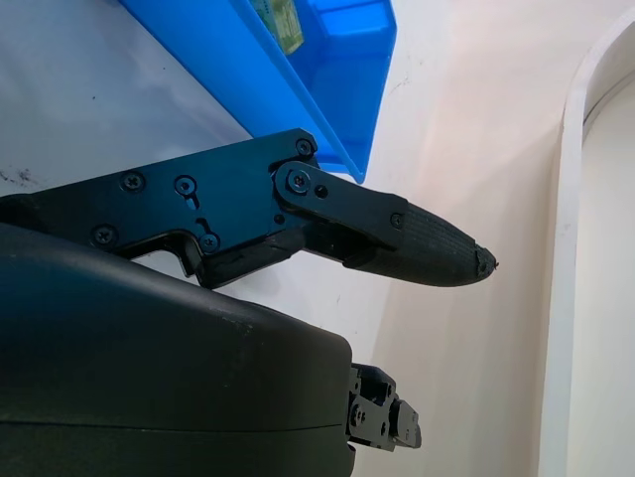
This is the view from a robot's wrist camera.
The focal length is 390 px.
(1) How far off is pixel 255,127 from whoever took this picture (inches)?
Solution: 10.8 inches
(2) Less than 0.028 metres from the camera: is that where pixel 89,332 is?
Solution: Nope
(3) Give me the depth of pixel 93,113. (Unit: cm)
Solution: 18.6 centimetres
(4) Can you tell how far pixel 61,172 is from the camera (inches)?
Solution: 6.9 inches
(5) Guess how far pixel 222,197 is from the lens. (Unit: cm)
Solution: 8.2 centimetres
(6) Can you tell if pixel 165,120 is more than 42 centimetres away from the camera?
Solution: Nope
